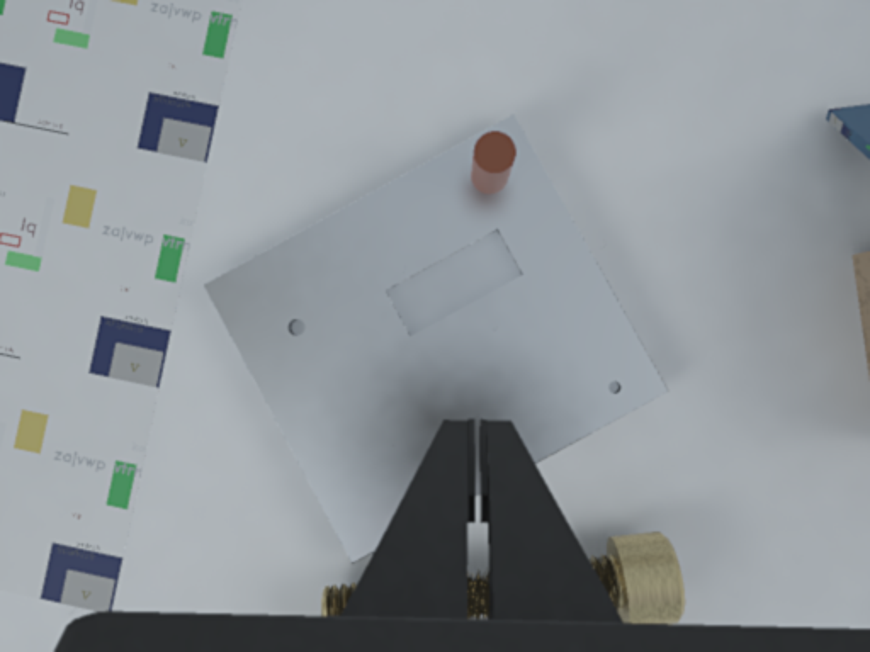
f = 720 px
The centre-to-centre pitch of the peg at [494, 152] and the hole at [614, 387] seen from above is 8.9 cm.
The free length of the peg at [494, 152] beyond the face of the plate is 3.2 cm.
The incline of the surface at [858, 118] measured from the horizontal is 47 deg.
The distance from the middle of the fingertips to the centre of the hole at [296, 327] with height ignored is 6.6 cm.
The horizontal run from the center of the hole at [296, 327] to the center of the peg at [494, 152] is 9.0 cm.
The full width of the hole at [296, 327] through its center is 0.6 cm.
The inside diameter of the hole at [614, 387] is 0.4 cm.
